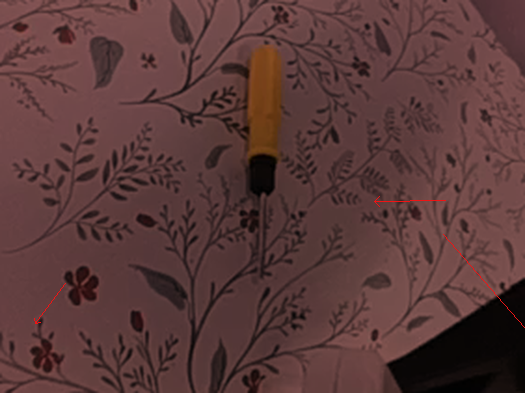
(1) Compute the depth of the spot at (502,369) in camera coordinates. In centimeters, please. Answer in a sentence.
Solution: The depth is 16.5 cm.
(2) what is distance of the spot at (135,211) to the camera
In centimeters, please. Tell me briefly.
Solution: Looks like 29.9 cm.
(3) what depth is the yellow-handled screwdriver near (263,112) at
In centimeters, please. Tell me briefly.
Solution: Maybe 35.6 cm.
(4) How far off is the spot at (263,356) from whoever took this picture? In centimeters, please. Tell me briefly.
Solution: Close to 30.7 cm.
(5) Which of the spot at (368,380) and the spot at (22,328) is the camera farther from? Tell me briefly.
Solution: Looks like the spot at (22,328).
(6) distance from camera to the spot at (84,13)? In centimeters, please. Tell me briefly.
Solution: Looks like 32.5 cm.
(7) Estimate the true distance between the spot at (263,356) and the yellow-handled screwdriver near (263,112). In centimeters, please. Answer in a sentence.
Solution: I get 13.4 cm.
